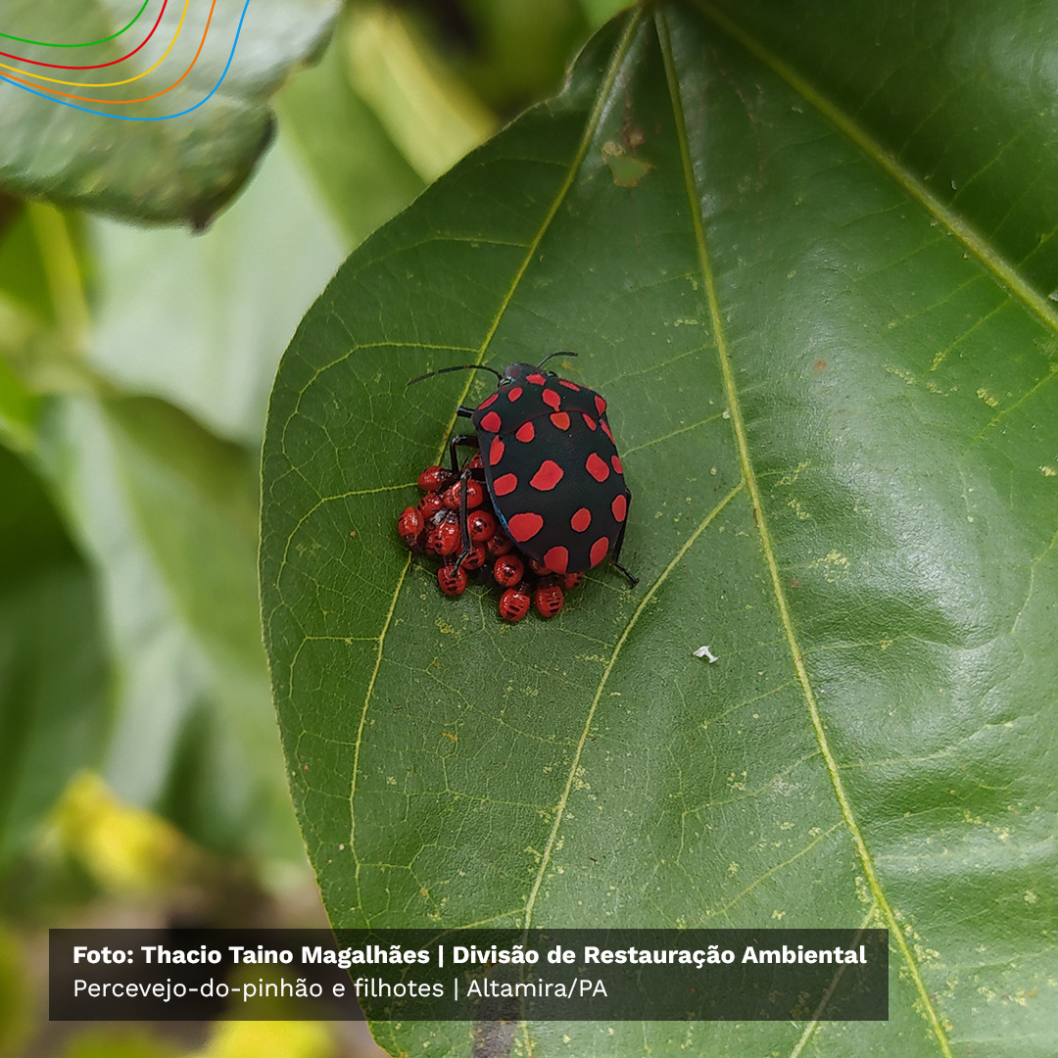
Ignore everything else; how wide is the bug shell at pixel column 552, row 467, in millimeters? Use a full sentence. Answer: Width-wise, the bug shell at pixel column 552, row 467 comes in at 9 mm.
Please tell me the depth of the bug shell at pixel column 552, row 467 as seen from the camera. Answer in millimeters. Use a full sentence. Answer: Looking through the camera, the bug shell at pixel column 552, row 467 is about 85 mm away.
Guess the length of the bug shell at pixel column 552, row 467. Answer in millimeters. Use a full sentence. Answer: At full length, the bug shell at pixel column 552, row 467 measures close to 14 mm.
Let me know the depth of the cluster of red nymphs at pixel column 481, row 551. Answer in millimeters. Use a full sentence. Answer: Looking through the camera, the cluster of red nymphs at pixel column 481, row 551 is about 83 mm away.
